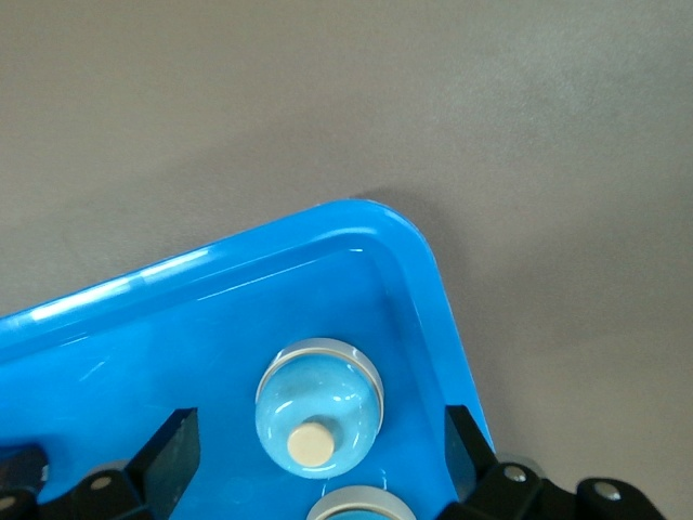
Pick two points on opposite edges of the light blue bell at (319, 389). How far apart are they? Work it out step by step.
Physical size ~ 6.4 cm
Edge pixels: (319, 338), (319, 479)
Size in the image = 479 - 338 = 141 px
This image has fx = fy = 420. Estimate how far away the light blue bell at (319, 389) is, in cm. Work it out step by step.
Distance from the camera = focal length * physical size / size in the image = 420 * 6.4 / 141 = 19.1 cm
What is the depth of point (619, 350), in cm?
20.7
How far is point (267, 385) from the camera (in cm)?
19.6
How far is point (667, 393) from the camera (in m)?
0.21
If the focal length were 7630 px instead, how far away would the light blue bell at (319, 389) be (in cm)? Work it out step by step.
Distance from the camera = focal length * physical size / size in the image = 7630 * 6.4 / 141 = 346.3 cm
